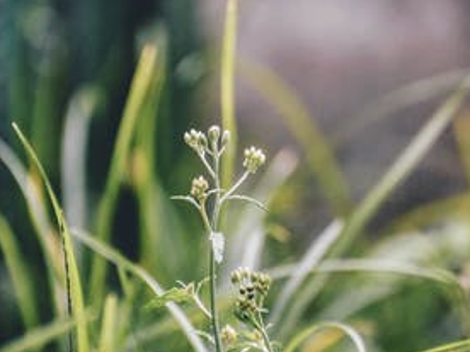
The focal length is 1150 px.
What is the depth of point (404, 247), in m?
0.96
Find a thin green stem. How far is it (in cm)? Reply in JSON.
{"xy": [213, 312], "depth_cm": 52.8}
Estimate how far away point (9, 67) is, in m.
0.92
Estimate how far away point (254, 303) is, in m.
0.53
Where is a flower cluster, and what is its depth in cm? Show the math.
Pixel: (249, 293)
Opposite edges: (249, 269), (249, 323)
Size in the image = 323 − 269 = 54 px
True size ≈ 2.5 cm
Depth = focal length × true size / size in the image = 1150 × 2.5 / 54 = 53.2 cm
